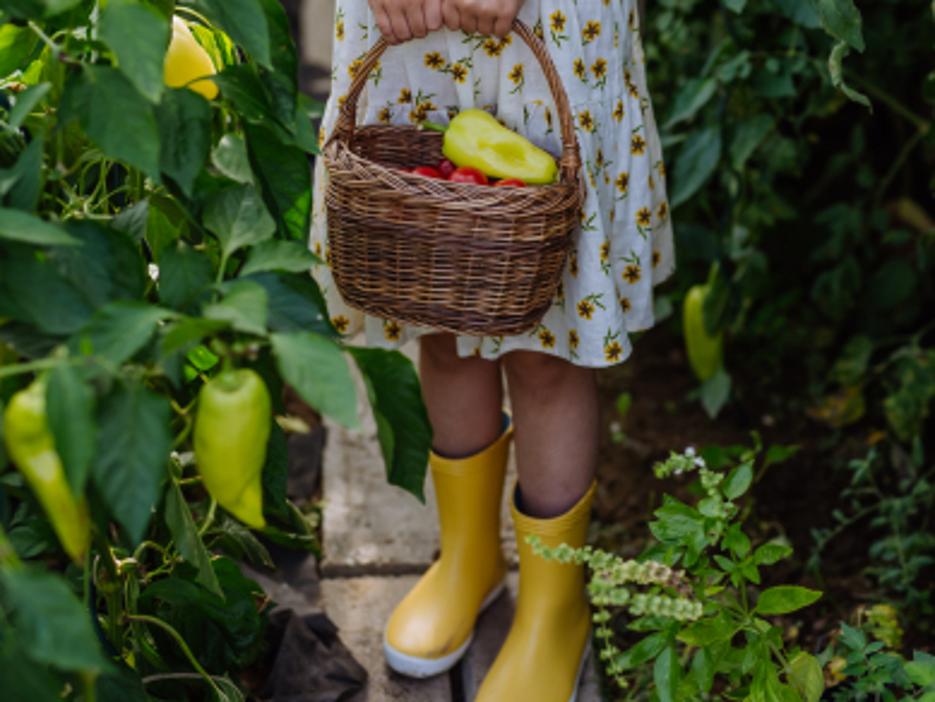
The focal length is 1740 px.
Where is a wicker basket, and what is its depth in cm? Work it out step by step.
Location: (445, 224)
Edge pixels: (328, 186), (566, 263)
Size in pixels = √((566 − 328)² + (263 − 186)²) = 250 px
Real size ≈ 20.4 cm
Distance = focal length × real size / size in pixels = 1740 × 20.4 / 250 = 142.0 cm
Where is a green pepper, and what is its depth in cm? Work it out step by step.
Location: (46, 470)
Edge pixels: (15, 395), (82, 561)
Size in pixels = √((82 − 15)² + (561 − 395)²) = 179 px
Real size ≈ 11.6 cm
Distance = focal length × real size / size in pixels = 1740 × 11.6 / 179 = 112.8 cm
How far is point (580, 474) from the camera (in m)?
1.719
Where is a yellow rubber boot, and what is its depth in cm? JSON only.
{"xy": [539, 640], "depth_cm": 170.2}
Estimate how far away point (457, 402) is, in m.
1.742
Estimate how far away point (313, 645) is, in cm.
172.9
